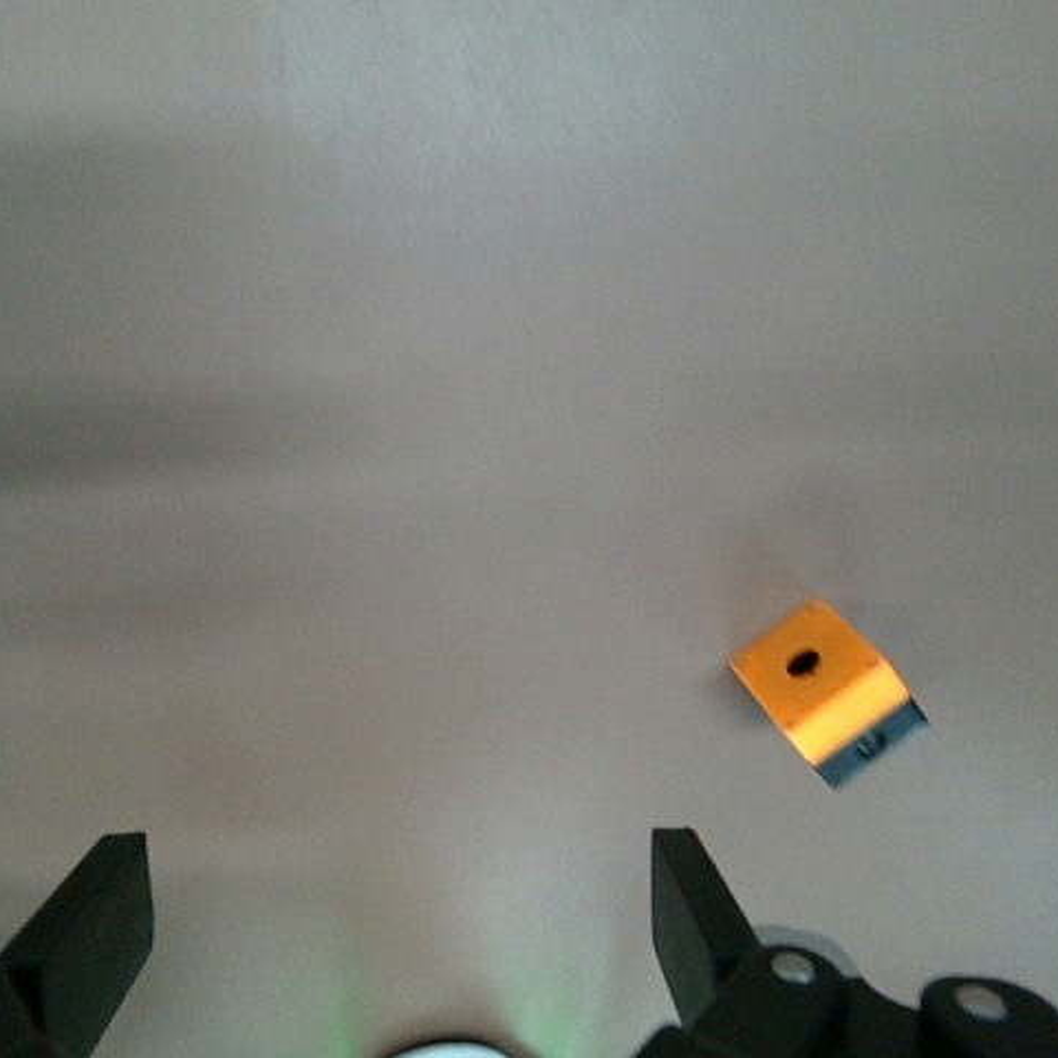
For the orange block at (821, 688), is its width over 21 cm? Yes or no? no
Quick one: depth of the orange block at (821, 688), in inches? about 19.7 in
